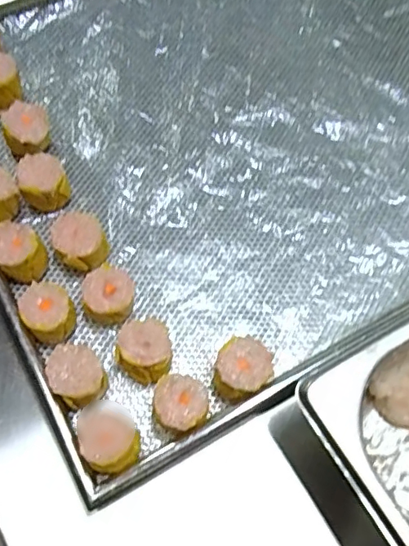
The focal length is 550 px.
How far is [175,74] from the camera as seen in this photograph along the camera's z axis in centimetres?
48.7

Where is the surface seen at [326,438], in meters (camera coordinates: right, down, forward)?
(0.067, 0.092, 0.305)

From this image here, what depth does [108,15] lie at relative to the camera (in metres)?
0.51

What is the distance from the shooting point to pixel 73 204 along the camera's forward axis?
1.402ft

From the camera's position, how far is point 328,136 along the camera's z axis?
0.47 m

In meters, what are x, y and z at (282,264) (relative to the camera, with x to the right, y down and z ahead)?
(0.059, -0.007, 0.418)

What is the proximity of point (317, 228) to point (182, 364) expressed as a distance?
0.15 meters

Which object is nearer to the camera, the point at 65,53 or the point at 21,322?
the point at 21,322

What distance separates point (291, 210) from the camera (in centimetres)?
43.8

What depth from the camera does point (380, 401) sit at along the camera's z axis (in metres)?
0.36

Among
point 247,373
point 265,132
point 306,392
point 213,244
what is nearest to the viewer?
point 306,392

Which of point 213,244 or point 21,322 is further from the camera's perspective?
point 213,244

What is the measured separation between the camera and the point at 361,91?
1.610 feet

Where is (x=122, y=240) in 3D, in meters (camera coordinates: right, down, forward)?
(-0.063, -0.025, 0.421)

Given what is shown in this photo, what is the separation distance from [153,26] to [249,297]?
0.28 meters

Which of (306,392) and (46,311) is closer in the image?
(306,392)

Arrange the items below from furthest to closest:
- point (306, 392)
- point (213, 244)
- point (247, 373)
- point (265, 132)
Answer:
point (265, 132)
point (213, 244)
point (247, 373)
point (306, 392)

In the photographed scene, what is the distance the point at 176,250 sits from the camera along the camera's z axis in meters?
0.42

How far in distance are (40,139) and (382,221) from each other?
276mm

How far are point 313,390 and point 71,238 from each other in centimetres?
19.5

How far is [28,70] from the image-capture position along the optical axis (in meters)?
0.48

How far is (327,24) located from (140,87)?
189mm

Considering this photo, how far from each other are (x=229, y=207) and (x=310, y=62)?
169 millimetres
